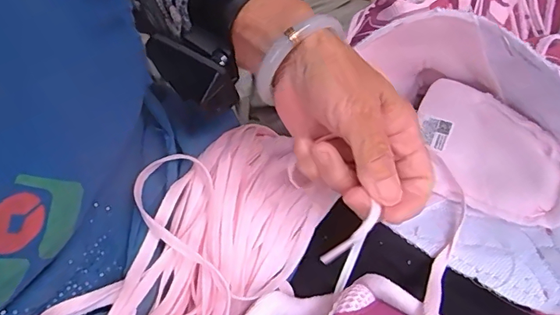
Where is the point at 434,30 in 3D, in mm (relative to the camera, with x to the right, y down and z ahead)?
(112, -91, 314)

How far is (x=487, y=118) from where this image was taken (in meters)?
0.309

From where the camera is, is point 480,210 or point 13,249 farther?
point 480,210

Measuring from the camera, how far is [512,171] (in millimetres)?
293

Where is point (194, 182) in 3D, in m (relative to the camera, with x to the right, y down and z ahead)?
(-0.056, 0.016, 0.315)

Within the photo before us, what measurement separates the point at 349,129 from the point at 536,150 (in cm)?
12.8

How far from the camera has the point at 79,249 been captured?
0.254m

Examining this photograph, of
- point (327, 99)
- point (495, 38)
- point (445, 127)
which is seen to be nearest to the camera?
point (327, 99)

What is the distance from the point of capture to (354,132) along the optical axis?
0.801 feet

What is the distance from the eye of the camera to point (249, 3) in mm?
278

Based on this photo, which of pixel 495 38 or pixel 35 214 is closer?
pixel 35 214

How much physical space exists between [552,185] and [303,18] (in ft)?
0.607

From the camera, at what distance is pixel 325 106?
0.245 meters

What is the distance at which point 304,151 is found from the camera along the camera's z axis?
26.7 cm

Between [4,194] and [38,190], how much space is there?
1.5cm

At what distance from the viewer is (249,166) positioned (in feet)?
1.096

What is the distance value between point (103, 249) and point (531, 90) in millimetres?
273

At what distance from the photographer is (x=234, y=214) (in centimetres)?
30.6

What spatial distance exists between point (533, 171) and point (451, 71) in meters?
0.102

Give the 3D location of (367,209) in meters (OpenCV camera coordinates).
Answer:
(0.051, 0.029, 0.255)

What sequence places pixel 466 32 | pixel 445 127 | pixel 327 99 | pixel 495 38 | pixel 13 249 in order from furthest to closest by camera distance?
pixel 445 127 → pixel 466 32 → pixel 495 38 → pixel 327 99 → pixel 13 249

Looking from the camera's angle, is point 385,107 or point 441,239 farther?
point 441,239

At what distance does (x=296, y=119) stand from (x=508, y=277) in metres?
0.159
